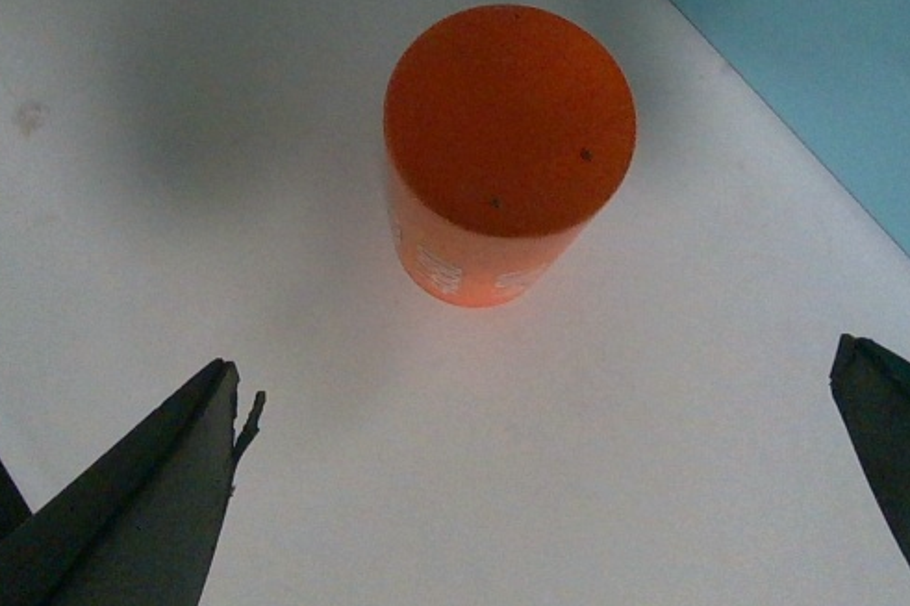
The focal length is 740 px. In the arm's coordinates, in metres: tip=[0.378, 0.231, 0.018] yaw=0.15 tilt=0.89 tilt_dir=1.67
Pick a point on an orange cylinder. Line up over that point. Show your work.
Orange cylinder: pixel (510, 110)
Spot straight below the gripper: (449, 420)
Offset right in the image: about 0.004 m
Offset up in the image: about 0.048 m
Image right, in the arm's axes = (cos(yaw), sin(yaw)) = (cos(0.15), sin(0.15)) = (0.989, 0.149)
Image up, in the arm's axes = (-sin(yaw), cos(yaw)) = (-0.149, 0.989)
Move = offset right * image right + offset up * image up = 0.004 * (0.989, 0.149) + 0.048 * (-0.149, 0.989) = (-0.003, 0.048) m
Target = tip + move = (0.378, 0.231) + (-0.003, 0.048) = (0.375, 0.279) m
Length of the move = sqrt((-0.003)^2 + 0.048^2) = 0.048 m
Lined up already (within 0.02 m)? 0.048 >= 0.02, so no
